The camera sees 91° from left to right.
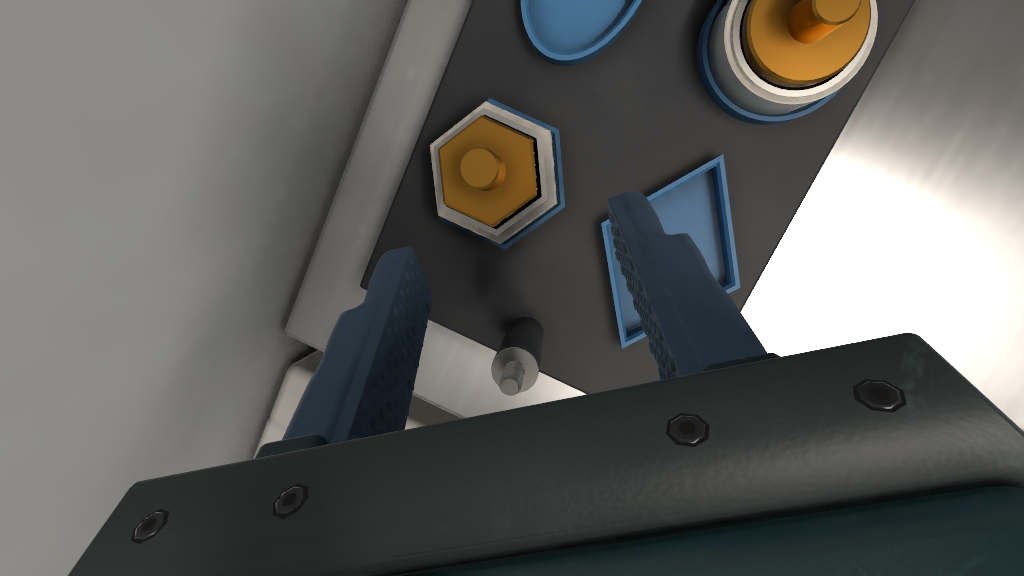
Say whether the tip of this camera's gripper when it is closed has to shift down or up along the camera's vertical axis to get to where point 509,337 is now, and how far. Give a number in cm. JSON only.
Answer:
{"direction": "down", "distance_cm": 3.2}

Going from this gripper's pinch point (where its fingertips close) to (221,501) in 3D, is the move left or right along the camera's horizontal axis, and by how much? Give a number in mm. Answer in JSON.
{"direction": "left", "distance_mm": 40}

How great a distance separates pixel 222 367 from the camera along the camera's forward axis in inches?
9.02

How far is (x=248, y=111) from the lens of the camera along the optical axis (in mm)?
170

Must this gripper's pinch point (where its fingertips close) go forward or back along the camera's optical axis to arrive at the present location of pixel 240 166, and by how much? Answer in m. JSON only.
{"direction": "forward", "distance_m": 0.026}

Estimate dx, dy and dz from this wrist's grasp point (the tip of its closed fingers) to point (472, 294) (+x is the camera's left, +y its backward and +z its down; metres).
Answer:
(0.020, -0.089, 0.015)

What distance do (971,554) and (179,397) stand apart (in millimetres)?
242

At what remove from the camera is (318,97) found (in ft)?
0.676

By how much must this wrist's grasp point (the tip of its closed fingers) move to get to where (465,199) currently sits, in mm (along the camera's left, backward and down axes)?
(20, -48, -24)

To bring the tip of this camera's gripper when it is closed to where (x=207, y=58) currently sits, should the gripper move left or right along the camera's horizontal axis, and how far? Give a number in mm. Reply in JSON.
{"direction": "left", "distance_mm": 88}

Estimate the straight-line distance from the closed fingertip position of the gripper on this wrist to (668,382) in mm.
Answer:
93

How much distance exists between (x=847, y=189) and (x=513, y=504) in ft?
0.787

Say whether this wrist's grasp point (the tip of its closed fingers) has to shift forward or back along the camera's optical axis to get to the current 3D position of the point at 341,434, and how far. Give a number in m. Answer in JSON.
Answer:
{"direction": "back", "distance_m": 0.061}

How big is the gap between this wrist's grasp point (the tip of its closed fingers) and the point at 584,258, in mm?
87

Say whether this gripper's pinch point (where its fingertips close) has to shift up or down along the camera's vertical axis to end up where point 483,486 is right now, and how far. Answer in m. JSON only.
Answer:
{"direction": "down", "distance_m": 0.035}

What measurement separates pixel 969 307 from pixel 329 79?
302mm

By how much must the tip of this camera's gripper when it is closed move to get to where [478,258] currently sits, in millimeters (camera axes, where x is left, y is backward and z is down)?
(17, -86, -2)

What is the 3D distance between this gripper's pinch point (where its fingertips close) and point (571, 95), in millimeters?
105

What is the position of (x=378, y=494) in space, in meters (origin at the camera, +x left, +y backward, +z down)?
(0.016, -0.062, 0.025)

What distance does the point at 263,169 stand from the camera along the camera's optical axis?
0.631ft
